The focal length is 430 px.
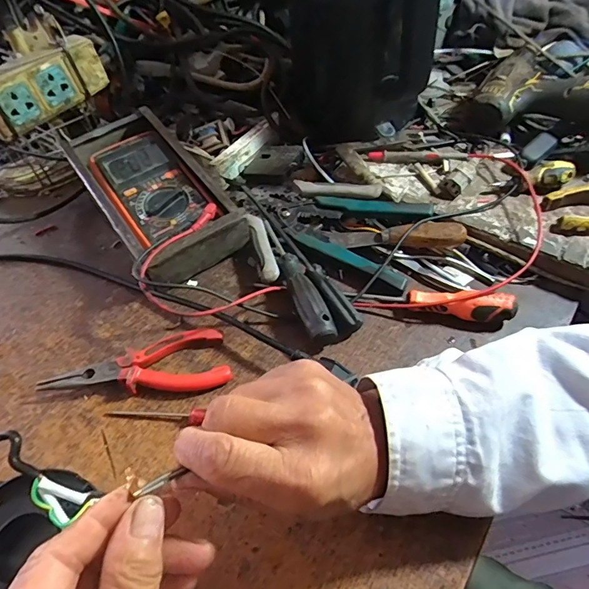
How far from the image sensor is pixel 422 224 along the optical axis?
0.435 m

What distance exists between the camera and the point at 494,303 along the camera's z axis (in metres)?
0.383

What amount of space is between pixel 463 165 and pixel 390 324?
0.213 metres

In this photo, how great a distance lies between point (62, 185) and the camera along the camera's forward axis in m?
0.522

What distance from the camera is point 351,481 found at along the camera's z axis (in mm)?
220

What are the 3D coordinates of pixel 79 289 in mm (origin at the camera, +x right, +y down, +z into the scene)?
(-211, -5, 422)

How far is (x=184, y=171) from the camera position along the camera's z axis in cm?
45.7

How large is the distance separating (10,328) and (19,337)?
16 mm

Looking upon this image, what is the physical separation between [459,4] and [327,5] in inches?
15.01

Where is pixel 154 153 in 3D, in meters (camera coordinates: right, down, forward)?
(-0.152, -0.153, 0.468)

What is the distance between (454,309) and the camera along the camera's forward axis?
390mm

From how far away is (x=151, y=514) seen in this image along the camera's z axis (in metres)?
0.195

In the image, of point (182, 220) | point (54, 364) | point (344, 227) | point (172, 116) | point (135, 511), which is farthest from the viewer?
point (172, 116)

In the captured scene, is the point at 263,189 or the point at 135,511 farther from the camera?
the point at 263,189

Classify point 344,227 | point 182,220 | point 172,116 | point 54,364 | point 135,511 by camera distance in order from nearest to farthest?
point 135,511 → point 54,364 → point 182,220 → point 344,227 → point 172,116

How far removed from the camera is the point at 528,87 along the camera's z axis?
0.514 meters

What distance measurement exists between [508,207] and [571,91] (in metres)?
0.159

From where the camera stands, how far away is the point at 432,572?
274 millimetres

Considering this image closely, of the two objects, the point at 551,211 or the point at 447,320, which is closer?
the point at 447,320

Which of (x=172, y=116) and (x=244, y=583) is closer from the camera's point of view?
(x=244, y=583)

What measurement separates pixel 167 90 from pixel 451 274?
0.414 meters

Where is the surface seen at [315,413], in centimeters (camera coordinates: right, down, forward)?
(1.0, 5.8, 21.1)

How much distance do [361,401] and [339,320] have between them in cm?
12.7
